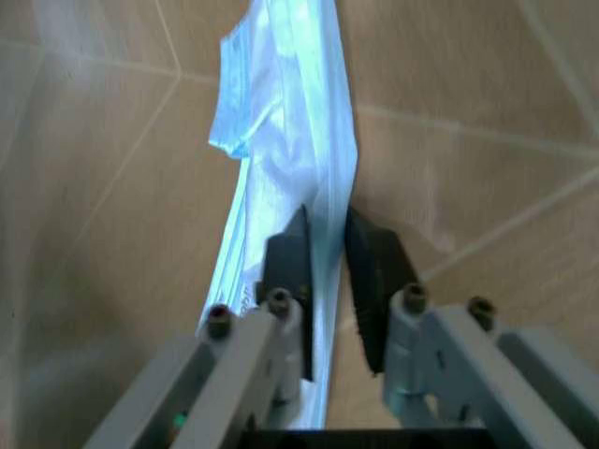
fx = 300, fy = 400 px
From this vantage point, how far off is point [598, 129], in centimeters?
10.7 cm
